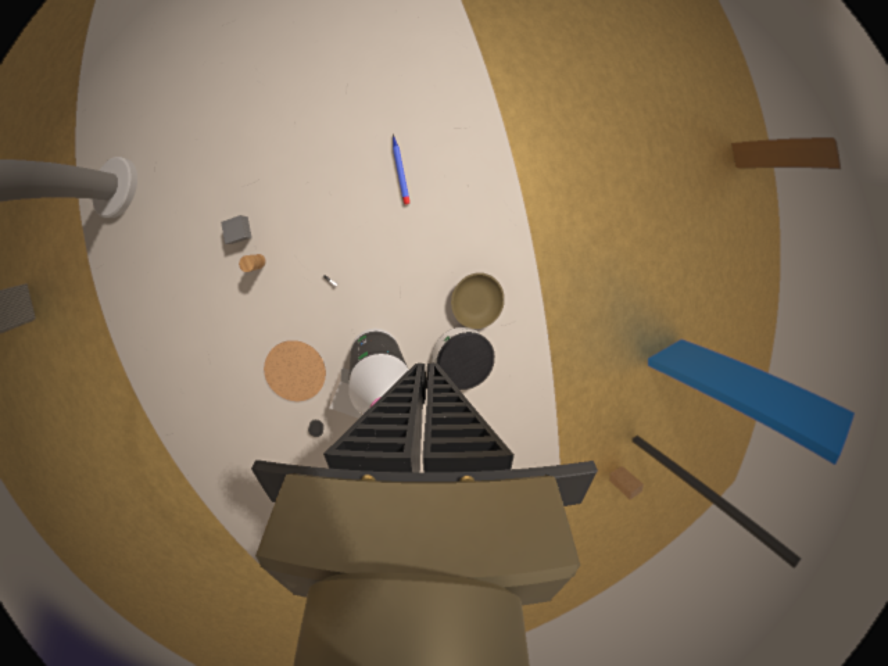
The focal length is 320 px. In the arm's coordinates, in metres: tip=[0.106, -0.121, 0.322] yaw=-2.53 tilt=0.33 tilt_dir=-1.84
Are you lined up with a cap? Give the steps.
Cap: at (315, 428)
Where the gripper would land: (386, 300)
Gap right in the image ≈ -0.118 m
Gap up in the image ≈ -0.172 m
Image right, in the arm's axes = (cos(yaw), sin(yaw)) = (cos(-2.53), sin(-2.53)) = (-0.819, -0.574)
Image up, in the arm's axes = (-sin(yaw), cos(yaw)) = (0.574, -0.819)
Move = gap right × image right + gap up × image up = -0.118 × (-0.819, -0.574) + (-0.172) × (0.574, -0.819) = (-0.002, 0.209) m
Goal = tip + move = (0.106, -0.121) + (-0.002, 0.209) = (0.104, 0.088) m
Distance to move = √((-0.002)² + 0.209²) = 0.209 m
Lined up (within 0.02 m)? 0.209 ≥ 0.02, so no
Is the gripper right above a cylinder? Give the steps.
Cylinder: at (251, 262)
Where the gripper would land: (386, 300)
Gap right in the image ≈ -0.159 m
Gap up in the image ≈ 0.066 m
Image right, in the arm's axes = (cos(yaw), sin(yaw)) = (cos(-2.53), sin(-2.53)) = (-0.819, -0.574)
Image up, in the arm's axes = (-sin(yaw), cos(yaw)) = (0.574, -0.819)
Move = gap right × image right + gap up × image up = -0.159 × (-0.819, -0.574) + 0.066 × (0.574, -0.819) = (0.168, 0.037) m
Goal = tip + move = (0.106, -0.121) + (0.168, 0.037) = (0.274, -0.084) m
Distance to move = √(0.168² + 0.037²) = 0.172 m
Lined up (within 0.02 m)? 0.172 ≥ 0.02, so no
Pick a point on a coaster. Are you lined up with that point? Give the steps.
Coaster: at (294, 371)
Where the gripper would land: (386, 300)
Gap right in the image ≈ -0.134 m
Gap up in the image ≈ -0.085 m
Image right, in the arm's axes = (cos(yaw), sin(yaw)) = (cos(-2.53), sin(-2.53)) = (-0.819, -0.574)
Image up, in the arm's axes = (-sin(yaw), cos(yaw)) = (0.574, -0.819)
Move = gap right × image right + gap up × image up = -0.134 × (-0.819, -0.574) + (-0.085) × (0.574, -0.819) = (0.061, 0.147) m
Goal = tip + move = (0.106, -0.121) + (0.061, 0.147) = (0.167, 0.026) m
Distance to move = √(0.061² + 0.147²) = 0.159 m
Lined up (within 0.02 m)? 0.159 ≥ 0.02, so no
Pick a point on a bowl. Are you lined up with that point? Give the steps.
Bowl: at (477, 300)
Where the gripper would land: (386, 300)
Gap right in the image ≈ 0.127 m
Gap up in the image ≈ -0.007 m
Image right, in the arm's axes = (cos(yaw), sin(yaw)) = (cos(-2.53), sin(-2.53)) = (-0.819, -0.574)
Image up, in the arm's axes = (-sin(yaw), cos(yaw)) = (0.574, -0.819)
Move = gap right × image right + gap up × image up = 0.127 × (-0.819, -0.574) + (-0.007) × (0.574, -0.819) = (-0.108, -0.067) m
Goal = tip + move = (0.106, -0.121) + (-0.108, -0.067) = (-0.002, -0.188) m
Distance to move = √((-0.108)² + (-0.067)²) = 0.127 m
Lined up (within 0.02 m)? 0.127 ≥ 0.02, so no
